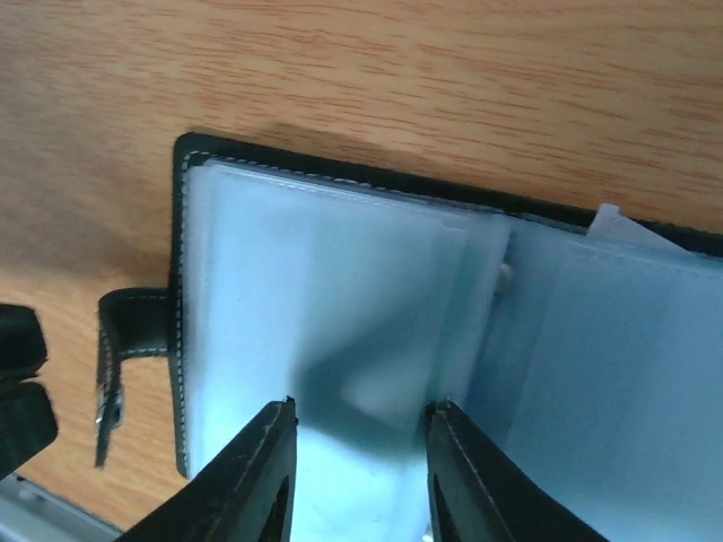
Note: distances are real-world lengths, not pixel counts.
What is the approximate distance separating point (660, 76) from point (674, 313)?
39 millimetres

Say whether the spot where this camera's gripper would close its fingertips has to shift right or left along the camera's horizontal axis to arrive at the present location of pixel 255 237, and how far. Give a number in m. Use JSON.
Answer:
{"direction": "left", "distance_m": 0.022}

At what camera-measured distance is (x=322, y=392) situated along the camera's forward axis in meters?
0.095

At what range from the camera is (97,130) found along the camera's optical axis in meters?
0.114

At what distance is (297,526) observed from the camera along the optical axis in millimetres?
111

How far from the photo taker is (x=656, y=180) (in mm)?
77

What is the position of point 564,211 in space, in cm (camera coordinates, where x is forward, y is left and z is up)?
(8.2, -3.8, 1.0)

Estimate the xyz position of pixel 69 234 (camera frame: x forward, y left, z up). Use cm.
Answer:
(12.9, 8.5, 1.0)

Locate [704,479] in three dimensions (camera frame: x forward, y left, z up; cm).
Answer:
(7.8, -6.1, -3.7)

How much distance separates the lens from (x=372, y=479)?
9.7 centimetres

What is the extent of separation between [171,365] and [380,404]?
0.067 meters

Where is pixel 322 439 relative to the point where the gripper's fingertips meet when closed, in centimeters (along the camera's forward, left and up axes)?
(0.3, 0.9, -0.4)

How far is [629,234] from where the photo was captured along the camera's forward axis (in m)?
0.075

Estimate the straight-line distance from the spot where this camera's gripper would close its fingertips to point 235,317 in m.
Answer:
0.036

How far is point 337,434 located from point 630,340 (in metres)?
0.060

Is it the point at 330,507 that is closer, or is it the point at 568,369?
the point at 568,369

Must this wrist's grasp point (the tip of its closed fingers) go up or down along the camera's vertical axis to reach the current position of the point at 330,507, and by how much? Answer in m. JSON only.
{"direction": "down", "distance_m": 0.022}

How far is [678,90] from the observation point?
0.236 feet

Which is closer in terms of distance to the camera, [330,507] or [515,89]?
[515,89]

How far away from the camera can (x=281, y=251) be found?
0.090 m

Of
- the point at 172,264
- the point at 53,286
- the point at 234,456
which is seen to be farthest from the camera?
the point at 53,286

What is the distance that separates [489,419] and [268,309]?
1.98 inches

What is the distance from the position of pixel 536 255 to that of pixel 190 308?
0.259 feet

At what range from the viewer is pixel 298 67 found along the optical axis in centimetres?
9.2

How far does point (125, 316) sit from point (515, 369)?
0.095 meters

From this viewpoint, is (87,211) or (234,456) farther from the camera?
(87,211)

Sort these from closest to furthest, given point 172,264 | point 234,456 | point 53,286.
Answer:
point 234,456 → point 172,264 → point 53,286
